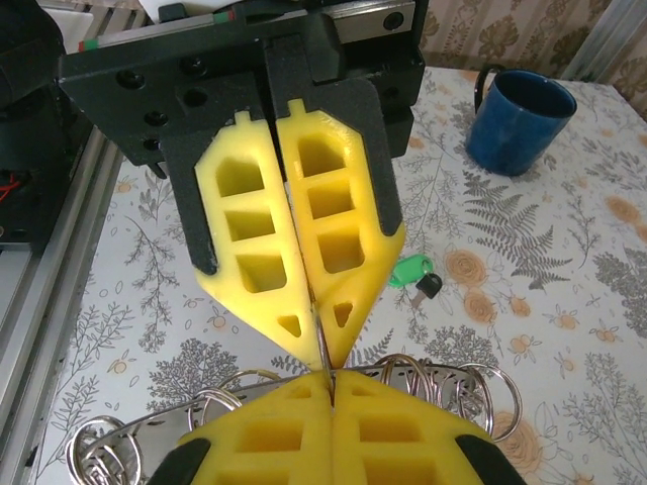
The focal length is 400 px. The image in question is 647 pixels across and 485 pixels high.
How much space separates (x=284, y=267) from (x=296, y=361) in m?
0.211

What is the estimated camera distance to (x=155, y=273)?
1.033ft

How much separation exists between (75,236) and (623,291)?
503 millimetres

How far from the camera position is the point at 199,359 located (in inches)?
11.02

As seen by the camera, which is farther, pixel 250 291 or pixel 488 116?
pixel 488 116

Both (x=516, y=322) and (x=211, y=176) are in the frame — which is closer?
(x=211, y=176)

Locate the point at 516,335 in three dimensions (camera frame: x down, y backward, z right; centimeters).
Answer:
(7.9, -33.0, 16.0)

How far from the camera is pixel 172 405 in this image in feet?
0.850

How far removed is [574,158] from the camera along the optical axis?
502 mm

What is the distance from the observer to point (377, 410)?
7.2cm

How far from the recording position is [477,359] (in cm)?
31.2

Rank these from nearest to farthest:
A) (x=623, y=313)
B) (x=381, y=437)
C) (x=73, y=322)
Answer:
1. (x=381, y=437)
2. (x=73, y=322)
3. (x=623, y=313)

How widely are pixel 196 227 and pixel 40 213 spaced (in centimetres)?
30.6

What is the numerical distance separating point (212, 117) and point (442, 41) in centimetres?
65.7

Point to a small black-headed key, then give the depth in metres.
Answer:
(429, 286), 0.342 metres

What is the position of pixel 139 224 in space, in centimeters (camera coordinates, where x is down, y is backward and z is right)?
(-1.5, -33.9, -16.2)

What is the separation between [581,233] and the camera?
418 mm

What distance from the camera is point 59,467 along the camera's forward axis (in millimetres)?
230
